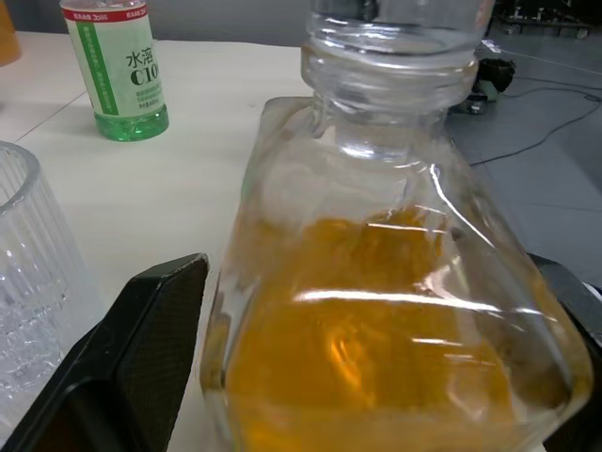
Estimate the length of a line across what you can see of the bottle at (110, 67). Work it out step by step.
True size ≈ 5.7 cm
Edges: (83, 73), (155, 59)
Apparent size = sqrt((155 - 83)^2 + (73 - 59)^2) = 73 px
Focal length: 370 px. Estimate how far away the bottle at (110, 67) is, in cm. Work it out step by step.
Distance from the camera = focal length * true size / apparent size = 370 * 5.7 / 73 = 28.9 cm
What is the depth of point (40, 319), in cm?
12.0
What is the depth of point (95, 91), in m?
0.305
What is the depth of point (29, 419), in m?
0.049
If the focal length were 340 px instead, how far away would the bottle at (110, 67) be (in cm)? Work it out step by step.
Distance from the camera = focal length * true size / apparent size = 340 * 5.7 / 73 = 26.5 cm
